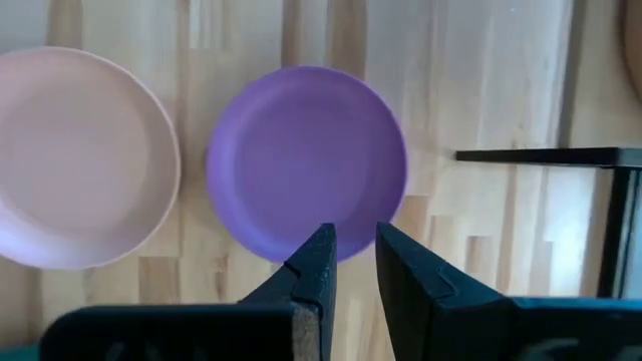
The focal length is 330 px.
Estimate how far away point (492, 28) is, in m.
0.36
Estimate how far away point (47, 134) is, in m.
0.30
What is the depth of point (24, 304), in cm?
31.6
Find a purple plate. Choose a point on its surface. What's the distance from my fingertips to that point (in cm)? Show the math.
Where the fingertips would meet: at (358, 236), depth: about 10.9 cm
Purple plate: at (307, 159), depth: about 33.7 cm
Forward = object depth - fingertip depth = 33.7 - 10.9 = 22.8 cm
Right of the fingertips: about -3.0 cm
Down from the fingertips: about -4.1 cm
Total distance = sqrt(forward^2 + right^2 + down^2) = sqrt(22.8^2 + (-3.0)^2 + (-4.1)^2) = 23.4 cm
